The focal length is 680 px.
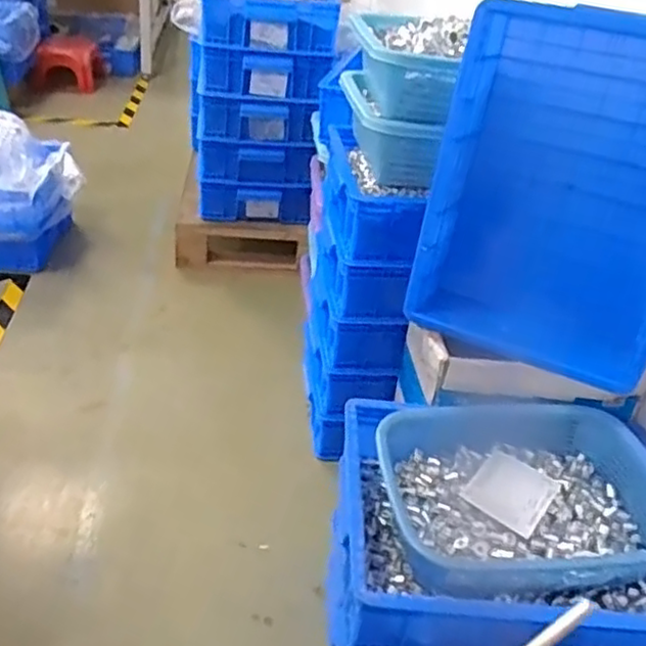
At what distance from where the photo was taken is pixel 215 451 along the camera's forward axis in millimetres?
1352

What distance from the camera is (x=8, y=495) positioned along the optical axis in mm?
1128

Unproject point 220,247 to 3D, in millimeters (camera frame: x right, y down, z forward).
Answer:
(-261, -191, 1725)

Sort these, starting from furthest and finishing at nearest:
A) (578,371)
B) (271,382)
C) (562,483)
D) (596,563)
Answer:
(271,382)
(578,371)
(562,483)
(596,563)

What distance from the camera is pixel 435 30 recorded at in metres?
1.035

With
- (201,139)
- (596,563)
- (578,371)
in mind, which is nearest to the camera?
(596,563)

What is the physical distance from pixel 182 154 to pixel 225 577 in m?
1.623

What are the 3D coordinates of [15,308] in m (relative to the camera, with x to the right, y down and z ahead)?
(-0.689, -0.033, 1.507)

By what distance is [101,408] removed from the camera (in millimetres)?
1327

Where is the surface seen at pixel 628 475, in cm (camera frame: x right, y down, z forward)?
(38.2, 19.2, 86.2)

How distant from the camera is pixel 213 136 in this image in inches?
63.51

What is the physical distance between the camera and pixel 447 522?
2.663 ft

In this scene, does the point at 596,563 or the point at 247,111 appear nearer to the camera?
the point at 596,563

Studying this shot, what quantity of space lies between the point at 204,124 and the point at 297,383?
25.65 inches

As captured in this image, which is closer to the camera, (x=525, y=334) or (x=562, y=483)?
(x=562, y=483)

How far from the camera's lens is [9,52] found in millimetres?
2290

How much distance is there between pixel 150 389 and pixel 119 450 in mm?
140

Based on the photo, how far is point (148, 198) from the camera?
81.43 inches

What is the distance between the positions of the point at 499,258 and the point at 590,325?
0.152 meters

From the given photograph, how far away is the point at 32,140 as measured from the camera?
167.6 cm

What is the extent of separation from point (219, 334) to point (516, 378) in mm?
741

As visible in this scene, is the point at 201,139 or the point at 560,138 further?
the point at 201,139

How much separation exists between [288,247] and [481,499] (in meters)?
1.048
